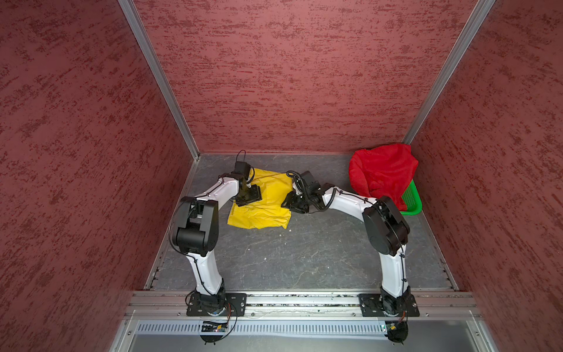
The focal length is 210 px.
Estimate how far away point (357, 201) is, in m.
0.599
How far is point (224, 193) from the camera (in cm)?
61.9
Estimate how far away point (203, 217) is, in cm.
51.6
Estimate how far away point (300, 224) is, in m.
0.958
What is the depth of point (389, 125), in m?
1.124
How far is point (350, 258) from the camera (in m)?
0.865
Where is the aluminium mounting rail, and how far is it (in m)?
(433, 304), 0.770 m
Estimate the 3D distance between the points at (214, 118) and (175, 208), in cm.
49.4
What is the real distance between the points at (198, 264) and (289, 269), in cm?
39.5
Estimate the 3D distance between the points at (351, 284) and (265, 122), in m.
0.828
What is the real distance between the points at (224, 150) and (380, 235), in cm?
98.8
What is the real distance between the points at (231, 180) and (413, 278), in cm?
78.3
